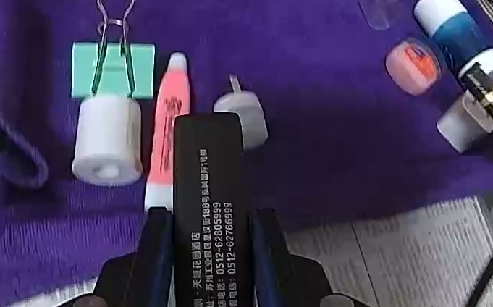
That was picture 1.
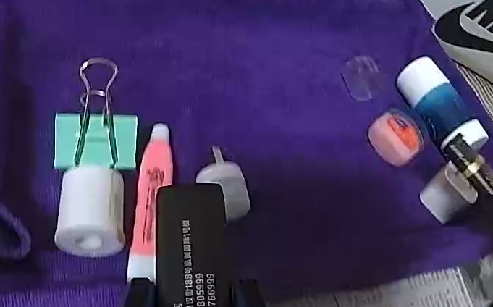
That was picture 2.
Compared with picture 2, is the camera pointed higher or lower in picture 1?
lower
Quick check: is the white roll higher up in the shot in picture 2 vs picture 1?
no
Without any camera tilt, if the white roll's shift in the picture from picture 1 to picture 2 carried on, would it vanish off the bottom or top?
bottom
